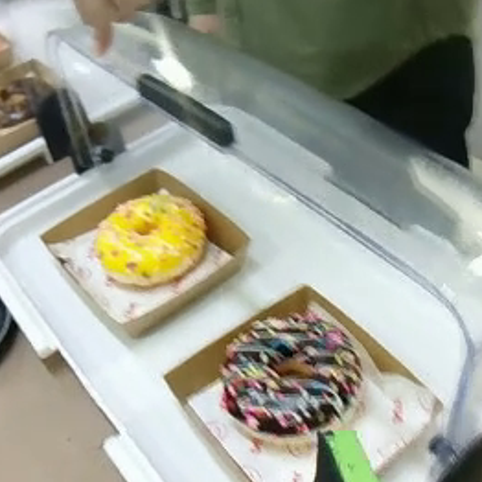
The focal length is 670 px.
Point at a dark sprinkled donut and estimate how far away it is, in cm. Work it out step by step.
Pixel: (291, 372)
Endpoints: (226, 386), (360, 364)
Apparent size = sqrt((360 - 226)^2 + (386 - 364)^2) = 136 px
Actual size ≈ 9.1 cm
Distance = focal length * actual size / apparent size = 670 * 9.1 / 136 = 44.8 cm
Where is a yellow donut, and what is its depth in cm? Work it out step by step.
Pixel: (151, 241)
Endpoints: (97, 257), (205, 224)
Apparent size = sqrt((205 - 97)^2 + (257 - 224)^2) = 113 px
Actual size ≈ 9.4 cm
Distance = focal length * actual size / apparent size = 670 * 9.4 / 113 = 55.7 cm
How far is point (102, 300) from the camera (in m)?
0.55
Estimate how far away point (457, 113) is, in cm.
74.3
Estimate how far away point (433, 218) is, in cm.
31.8
